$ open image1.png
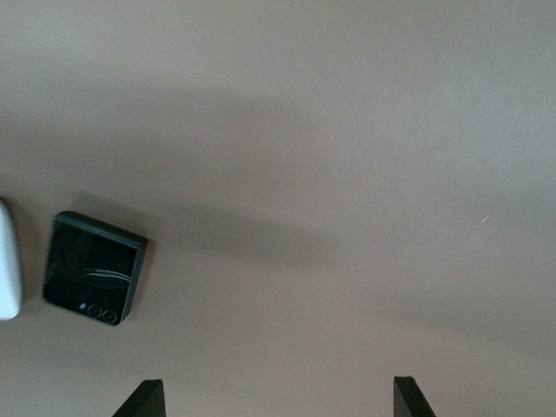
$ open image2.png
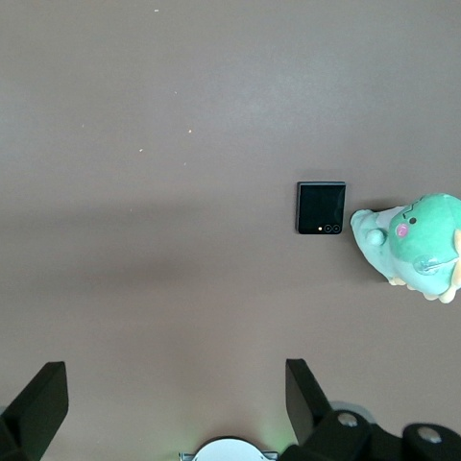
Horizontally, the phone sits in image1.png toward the left.
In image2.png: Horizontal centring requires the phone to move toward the left.
